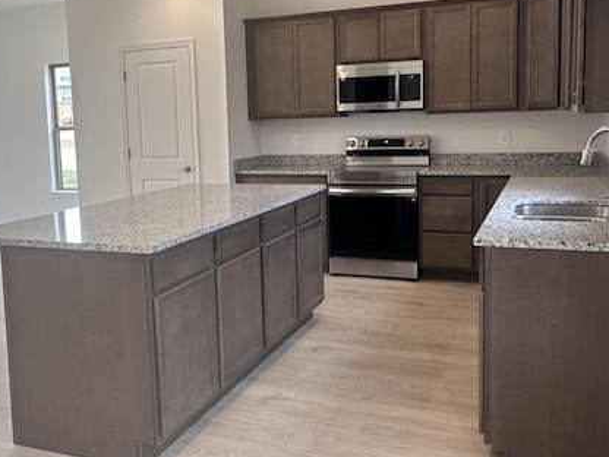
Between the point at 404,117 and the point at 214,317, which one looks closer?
the point at 214,317

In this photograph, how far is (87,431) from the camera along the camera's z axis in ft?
8.25

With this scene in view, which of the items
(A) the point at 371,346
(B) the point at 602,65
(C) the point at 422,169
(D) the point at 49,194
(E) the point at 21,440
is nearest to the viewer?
(B) the point at 602,65

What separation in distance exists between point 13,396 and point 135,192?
11.0 feet

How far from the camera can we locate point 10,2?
6600 mm

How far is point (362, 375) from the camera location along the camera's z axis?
131 inches

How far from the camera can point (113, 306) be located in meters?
2.36

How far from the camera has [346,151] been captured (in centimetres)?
564

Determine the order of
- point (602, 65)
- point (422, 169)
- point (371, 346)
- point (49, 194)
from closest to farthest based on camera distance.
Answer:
point (602, 65), point (371, 346), point (422, 169), point (49, 194)

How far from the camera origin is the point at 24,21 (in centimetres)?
701

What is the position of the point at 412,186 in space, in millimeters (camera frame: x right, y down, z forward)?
(815, -322, 4943)

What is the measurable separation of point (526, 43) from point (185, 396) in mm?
3681

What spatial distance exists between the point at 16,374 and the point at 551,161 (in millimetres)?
4218

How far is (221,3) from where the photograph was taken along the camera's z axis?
5.17 m

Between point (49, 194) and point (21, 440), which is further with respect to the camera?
point (49, 194)

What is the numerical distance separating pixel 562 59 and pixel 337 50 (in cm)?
175

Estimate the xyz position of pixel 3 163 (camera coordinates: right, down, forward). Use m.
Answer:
(-3.63, -0.78, 7.46)

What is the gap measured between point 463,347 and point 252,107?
116 inches

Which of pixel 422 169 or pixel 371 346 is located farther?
pixel 422 169

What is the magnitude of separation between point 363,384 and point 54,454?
1450 mm

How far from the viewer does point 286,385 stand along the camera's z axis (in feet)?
10.5

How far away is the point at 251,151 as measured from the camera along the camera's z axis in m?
5.76

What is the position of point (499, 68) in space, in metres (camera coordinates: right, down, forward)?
(1.48, -1.22, 4.91)
